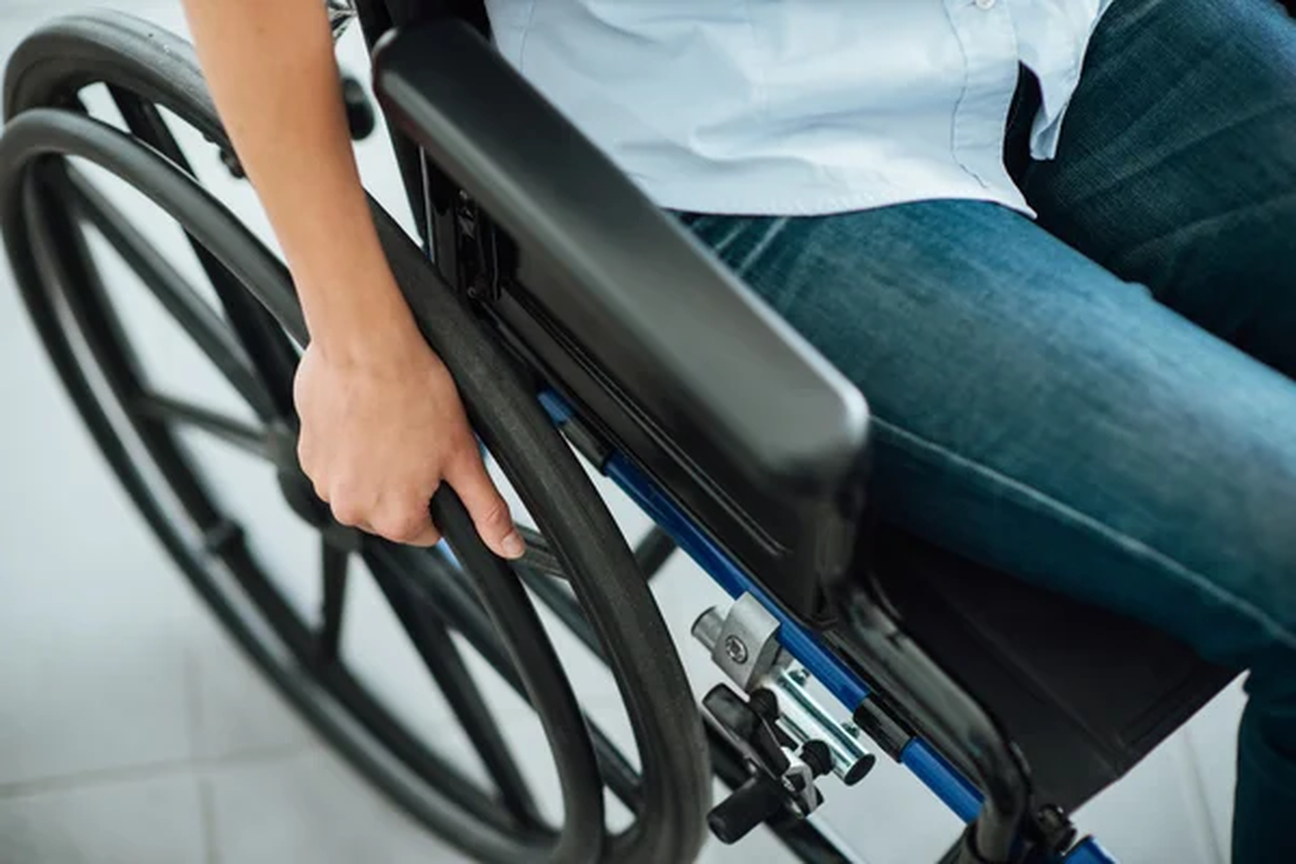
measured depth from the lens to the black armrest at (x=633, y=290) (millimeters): 948
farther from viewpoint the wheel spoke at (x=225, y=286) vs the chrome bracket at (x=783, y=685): wheel spoke
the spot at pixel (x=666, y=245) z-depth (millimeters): 956
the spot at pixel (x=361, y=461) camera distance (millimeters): 1128
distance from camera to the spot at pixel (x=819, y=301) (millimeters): 1119
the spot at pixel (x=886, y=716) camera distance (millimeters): 1134
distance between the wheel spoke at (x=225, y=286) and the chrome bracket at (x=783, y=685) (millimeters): 448
